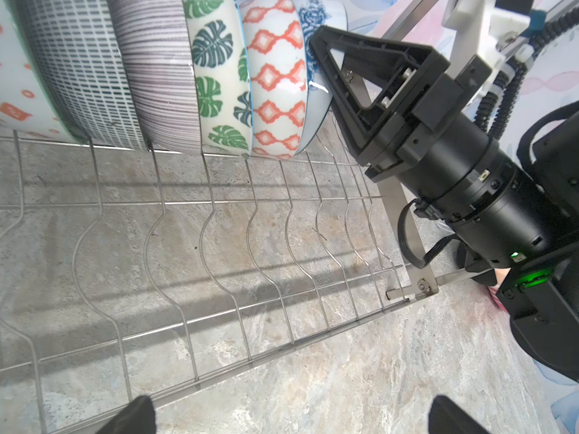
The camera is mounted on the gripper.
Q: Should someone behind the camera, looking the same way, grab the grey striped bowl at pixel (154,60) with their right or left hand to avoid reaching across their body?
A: left
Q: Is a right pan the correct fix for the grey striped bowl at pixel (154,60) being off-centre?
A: no
